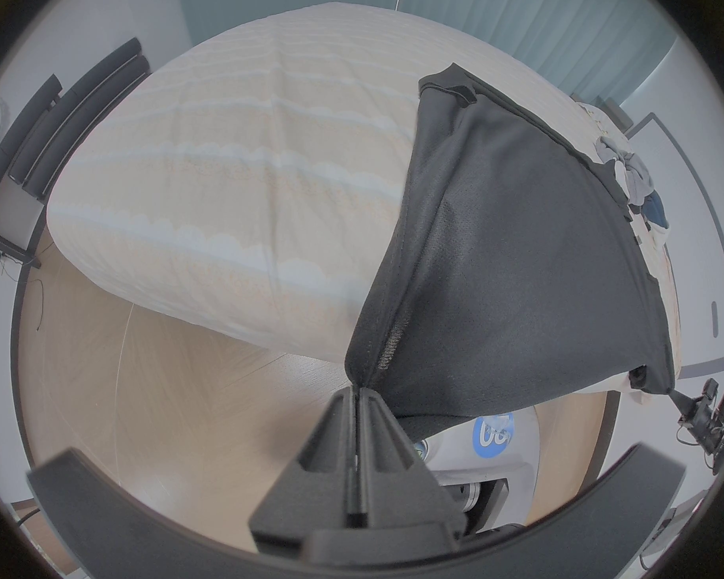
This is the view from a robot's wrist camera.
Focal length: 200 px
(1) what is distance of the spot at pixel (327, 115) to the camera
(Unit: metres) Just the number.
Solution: 0.143
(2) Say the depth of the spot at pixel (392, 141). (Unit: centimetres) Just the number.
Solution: 14.4
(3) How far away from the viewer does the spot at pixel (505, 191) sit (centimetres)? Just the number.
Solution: 14.1
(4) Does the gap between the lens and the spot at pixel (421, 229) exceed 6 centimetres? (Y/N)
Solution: Y.
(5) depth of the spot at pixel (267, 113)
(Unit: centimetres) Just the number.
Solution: 13.5
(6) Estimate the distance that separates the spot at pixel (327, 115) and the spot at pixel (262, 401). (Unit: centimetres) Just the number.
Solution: 62.7
